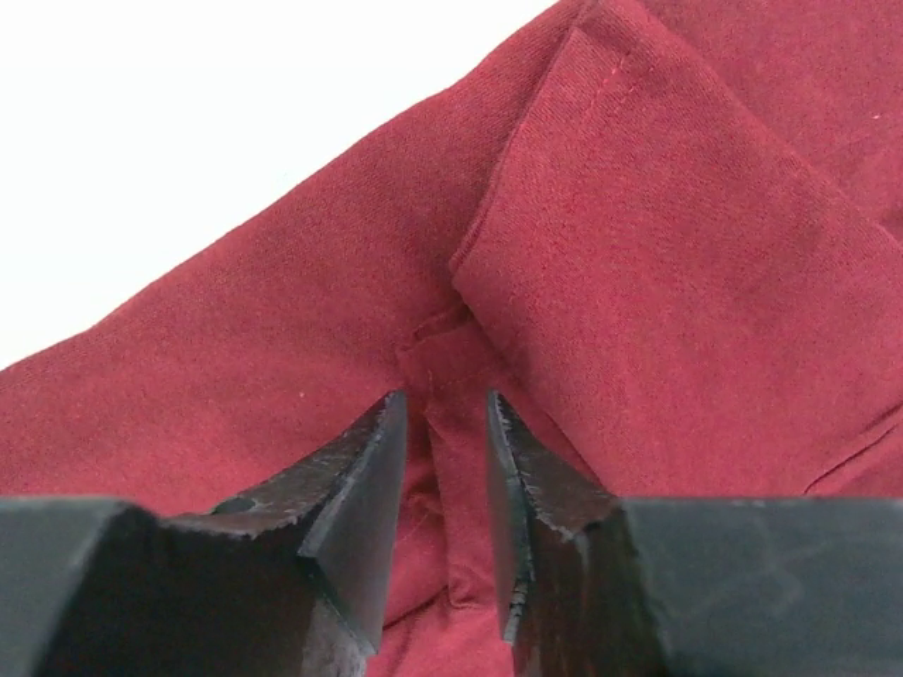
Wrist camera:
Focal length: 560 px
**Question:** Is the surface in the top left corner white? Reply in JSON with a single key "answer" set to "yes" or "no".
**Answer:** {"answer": "yes"}

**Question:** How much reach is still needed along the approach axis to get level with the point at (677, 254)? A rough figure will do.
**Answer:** Approx. 3cm.

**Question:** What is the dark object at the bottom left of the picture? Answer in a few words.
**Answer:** A gripper finger

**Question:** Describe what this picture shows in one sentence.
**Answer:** Two dark gripper fingers are positioned over a folded, rumpled red cloth lying on a white surface.

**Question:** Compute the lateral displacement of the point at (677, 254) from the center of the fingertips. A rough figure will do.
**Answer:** Right 6cm.

